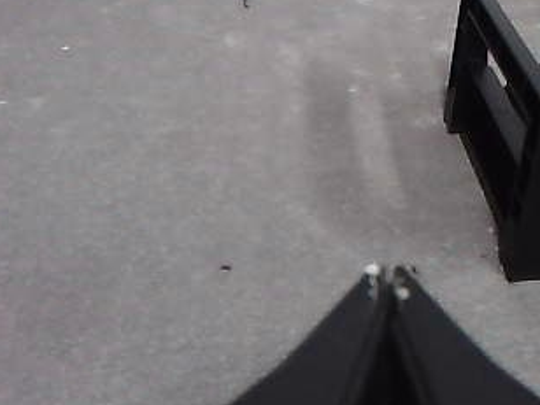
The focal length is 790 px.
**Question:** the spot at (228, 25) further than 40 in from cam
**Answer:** No

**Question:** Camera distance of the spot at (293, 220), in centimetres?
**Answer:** Around 33.0 cm.

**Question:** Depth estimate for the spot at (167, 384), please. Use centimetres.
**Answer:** Approximately 26.7 cm.

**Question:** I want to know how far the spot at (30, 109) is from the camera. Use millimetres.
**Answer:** About 396 mm from the camera.

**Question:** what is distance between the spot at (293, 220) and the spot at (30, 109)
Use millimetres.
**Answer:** It comes to 148 mm.

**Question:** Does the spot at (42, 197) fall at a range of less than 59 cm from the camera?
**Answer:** Yes

